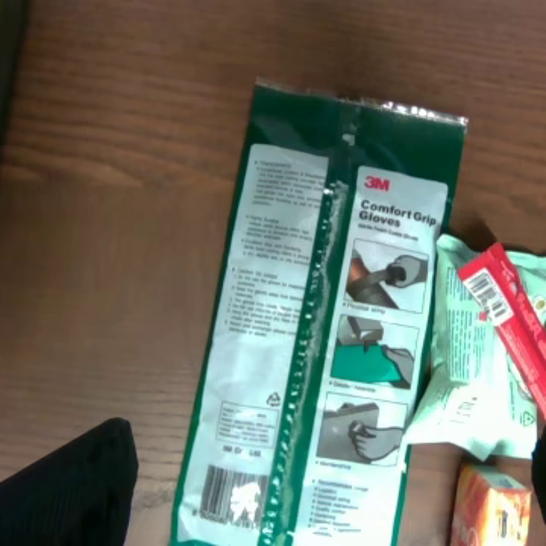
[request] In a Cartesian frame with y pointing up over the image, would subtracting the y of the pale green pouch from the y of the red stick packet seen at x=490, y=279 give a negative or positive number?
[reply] Positive
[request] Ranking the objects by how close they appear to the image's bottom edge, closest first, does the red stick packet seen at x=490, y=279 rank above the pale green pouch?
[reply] No
